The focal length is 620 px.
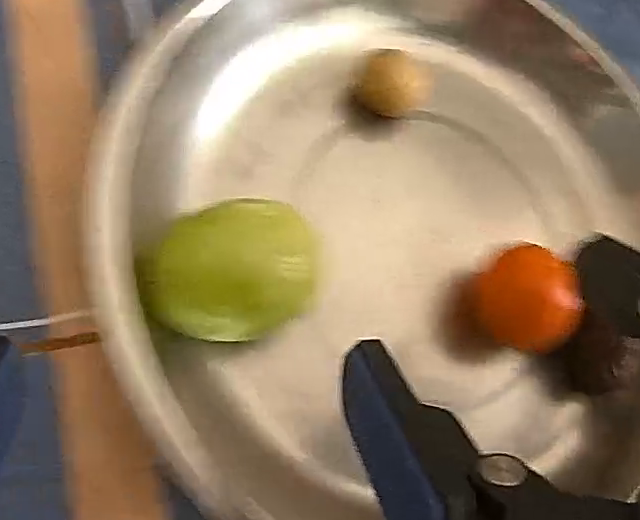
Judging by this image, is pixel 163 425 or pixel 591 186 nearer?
pixel 163 425

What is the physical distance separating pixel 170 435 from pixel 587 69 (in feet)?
0.700

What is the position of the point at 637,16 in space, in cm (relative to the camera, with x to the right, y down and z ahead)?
(19.6, -13.2, 31.0)

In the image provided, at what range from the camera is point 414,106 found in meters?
0.214

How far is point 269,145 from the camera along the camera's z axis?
0.665ft

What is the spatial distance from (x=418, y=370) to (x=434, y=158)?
0.078 m

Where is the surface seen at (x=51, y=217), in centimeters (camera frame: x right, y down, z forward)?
(-8.0, -1.2, 17.1)

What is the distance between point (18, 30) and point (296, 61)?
0.100 meters

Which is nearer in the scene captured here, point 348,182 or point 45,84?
point 45,84

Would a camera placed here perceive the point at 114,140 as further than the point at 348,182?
No

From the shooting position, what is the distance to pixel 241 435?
16.3 centimetres

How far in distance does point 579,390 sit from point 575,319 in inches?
1.20

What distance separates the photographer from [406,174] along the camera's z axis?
218 mm

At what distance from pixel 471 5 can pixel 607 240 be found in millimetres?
107

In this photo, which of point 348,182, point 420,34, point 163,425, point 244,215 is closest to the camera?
point 163,425

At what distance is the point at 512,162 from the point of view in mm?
236

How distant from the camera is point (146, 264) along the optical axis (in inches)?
6.10

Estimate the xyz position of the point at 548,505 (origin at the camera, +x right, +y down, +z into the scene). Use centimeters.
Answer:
(3.3, 3.4, 7.6)

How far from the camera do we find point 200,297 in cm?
14.9

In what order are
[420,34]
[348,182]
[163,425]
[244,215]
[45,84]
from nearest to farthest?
[163,425] → [244,215] → [45,84] → [348,182] → [420,34]

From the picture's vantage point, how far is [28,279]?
0.164 m

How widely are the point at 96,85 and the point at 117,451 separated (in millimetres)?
116

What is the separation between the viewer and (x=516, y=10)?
23.2 centimetres
